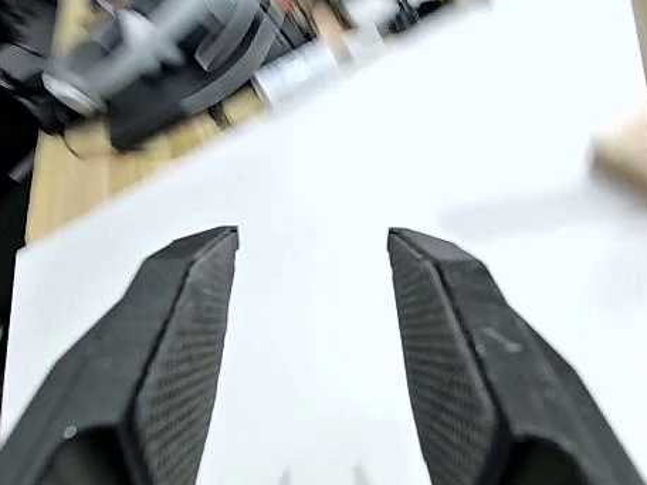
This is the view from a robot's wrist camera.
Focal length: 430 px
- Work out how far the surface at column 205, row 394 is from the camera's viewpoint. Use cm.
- 7.7 centimetres.
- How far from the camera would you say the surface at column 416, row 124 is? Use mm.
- 360 millimetres.
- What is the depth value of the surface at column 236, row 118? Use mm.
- 468 millimetres.
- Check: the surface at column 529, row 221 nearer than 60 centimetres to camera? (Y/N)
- Y.
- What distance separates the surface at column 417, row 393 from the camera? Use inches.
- 3.1 inches.
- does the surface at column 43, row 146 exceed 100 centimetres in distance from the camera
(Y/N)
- N.
